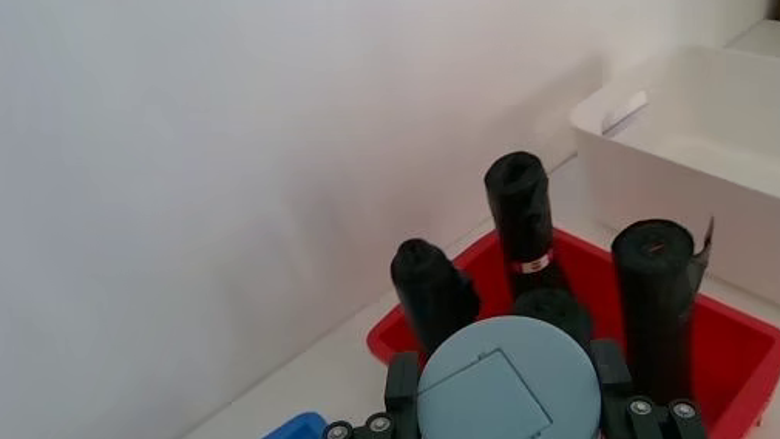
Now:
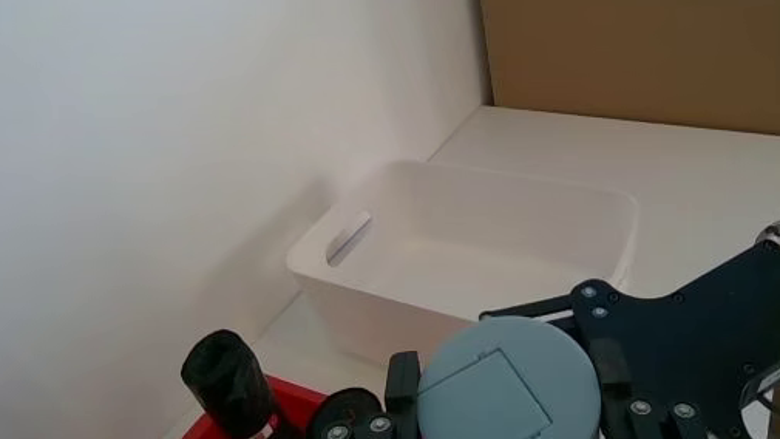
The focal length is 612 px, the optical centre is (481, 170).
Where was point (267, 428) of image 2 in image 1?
[545, 259]
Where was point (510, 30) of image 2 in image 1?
out of view
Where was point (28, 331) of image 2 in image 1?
[350, 127]
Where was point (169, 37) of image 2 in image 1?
out of view
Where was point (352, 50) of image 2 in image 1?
out of view
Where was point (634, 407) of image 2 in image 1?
on the gripper
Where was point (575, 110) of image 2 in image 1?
out of view
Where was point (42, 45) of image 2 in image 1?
out of view
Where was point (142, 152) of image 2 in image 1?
out of view
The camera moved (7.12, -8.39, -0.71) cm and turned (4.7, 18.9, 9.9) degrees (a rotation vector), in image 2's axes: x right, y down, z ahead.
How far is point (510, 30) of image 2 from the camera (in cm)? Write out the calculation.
Match in image 1: out of view, so can't triangulate
Depth by eye: about 92.7 cm
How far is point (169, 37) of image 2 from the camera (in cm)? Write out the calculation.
Match in image 1: out of view, so can't triangulate
Depth by eye: about 51.4 cm
